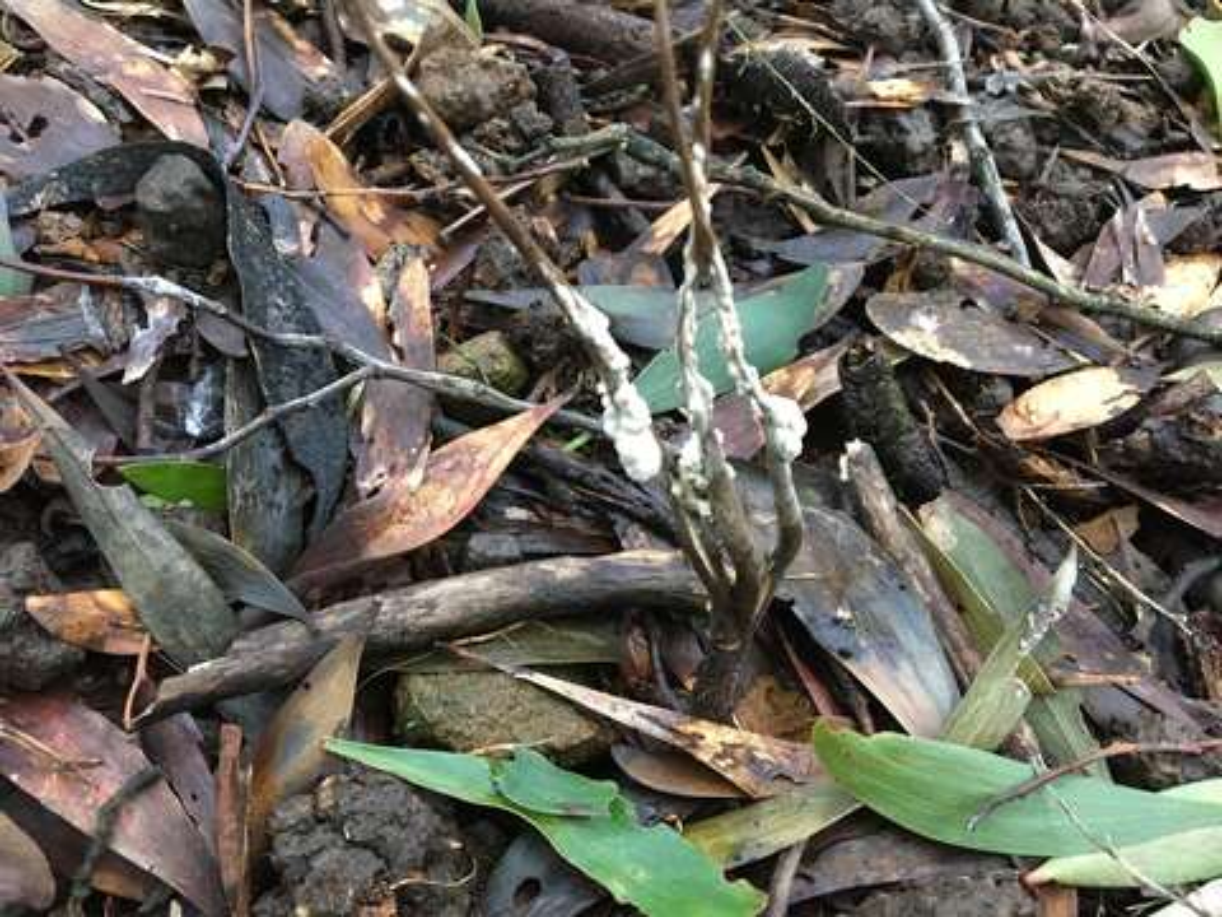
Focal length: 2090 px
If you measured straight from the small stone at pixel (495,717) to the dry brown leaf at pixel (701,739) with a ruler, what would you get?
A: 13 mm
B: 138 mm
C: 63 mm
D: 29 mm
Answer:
C
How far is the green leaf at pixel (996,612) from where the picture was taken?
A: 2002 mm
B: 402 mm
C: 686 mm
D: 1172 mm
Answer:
C
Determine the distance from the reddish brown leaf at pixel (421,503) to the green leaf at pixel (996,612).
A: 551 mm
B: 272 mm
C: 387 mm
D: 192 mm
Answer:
D
